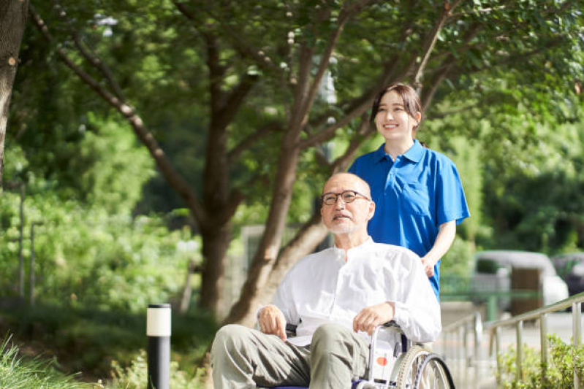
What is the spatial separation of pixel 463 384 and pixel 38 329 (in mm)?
4853

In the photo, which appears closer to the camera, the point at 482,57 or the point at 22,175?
the point at 482,57

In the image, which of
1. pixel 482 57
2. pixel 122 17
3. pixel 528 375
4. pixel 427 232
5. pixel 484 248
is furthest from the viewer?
pixel 484 248

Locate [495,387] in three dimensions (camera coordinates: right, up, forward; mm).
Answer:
(1816, -1725, 7480)

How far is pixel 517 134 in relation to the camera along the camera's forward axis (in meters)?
9.98

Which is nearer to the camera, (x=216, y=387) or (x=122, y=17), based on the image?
(x=216, y=387)

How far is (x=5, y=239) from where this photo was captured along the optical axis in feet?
38.3

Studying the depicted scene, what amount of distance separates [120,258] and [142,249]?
1.71ft

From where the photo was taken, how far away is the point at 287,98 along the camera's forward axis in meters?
7.96

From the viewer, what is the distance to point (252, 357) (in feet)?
11.4

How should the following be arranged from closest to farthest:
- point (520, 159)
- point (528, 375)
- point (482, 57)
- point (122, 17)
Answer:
point (528, 375)
point (482, 57)
point (122, 17)
point (520, 159)

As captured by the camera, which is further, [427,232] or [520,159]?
[520,159]

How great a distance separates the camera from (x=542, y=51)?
6707 mm

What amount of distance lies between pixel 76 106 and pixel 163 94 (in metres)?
1.37

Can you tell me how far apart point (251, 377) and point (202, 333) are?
555 centimetres

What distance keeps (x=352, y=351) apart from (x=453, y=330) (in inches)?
236

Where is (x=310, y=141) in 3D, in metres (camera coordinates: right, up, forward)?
(0.15, 0.45, 7.09)

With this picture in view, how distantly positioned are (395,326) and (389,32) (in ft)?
14.4

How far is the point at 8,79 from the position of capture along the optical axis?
4.75 m

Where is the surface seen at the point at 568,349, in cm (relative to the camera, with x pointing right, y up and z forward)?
(160, -90, 486)

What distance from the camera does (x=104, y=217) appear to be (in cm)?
1436

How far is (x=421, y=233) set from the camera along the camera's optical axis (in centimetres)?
413

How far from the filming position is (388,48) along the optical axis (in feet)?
24.3
